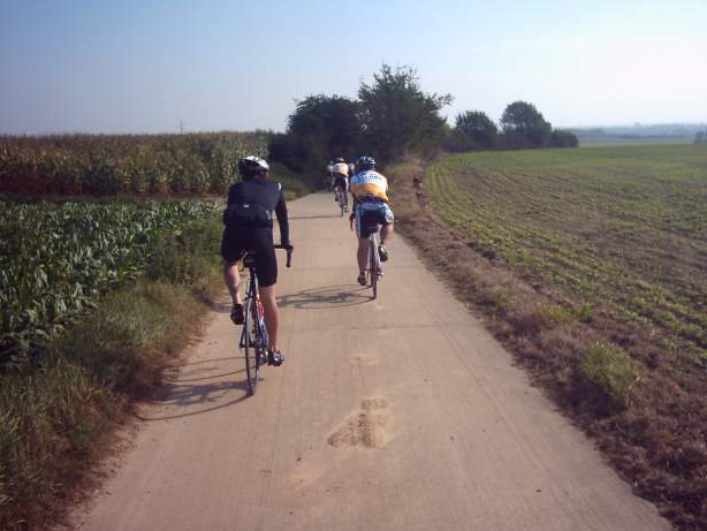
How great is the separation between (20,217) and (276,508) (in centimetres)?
830

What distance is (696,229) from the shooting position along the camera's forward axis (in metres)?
15.0

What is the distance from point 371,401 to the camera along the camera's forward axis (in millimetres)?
5287

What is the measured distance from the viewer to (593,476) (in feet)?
13.4

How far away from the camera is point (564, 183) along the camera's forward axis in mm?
30264

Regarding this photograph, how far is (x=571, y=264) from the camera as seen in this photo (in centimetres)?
1093

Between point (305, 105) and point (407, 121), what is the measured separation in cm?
593

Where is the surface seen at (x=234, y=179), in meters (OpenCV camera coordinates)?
(-4.84, -3.51, 26.82)

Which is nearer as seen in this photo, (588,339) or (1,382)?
(1,382)

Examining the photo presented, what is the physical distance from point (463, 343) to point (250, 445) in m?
2.84

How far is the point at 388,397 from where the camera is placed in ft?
17.5

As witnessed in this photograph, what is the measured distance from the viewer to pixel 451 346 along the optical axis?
6.63 meters

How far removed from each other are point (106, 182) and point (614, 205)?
692 inches

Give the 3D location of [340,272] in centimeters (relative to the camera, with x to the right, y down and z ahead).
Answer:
(-21, 11, 1038)

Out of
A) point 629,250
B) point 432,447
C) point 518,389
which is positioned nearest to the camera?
point 432,447

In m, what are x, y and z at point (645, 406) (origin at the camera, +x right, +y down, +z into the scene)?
(2.14, 1.03, 4.82)

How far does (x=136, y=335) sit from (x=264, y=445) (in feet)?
6.62

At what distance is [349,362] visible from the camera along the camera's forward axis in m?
6.21

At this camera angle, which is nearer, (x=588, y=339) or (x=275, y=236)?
(x=588, y=339)

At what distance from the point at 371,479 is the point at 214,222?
7.98 metres

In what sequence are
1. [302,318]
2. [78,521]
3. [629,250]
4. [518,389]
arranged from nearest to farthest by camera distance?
[78,521] → [518,389] → [302,318] → [629,250]

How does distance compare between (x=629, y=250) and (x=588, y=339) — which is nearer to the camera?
(x=588, y=339)

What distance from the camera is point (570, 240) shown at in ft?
45.4
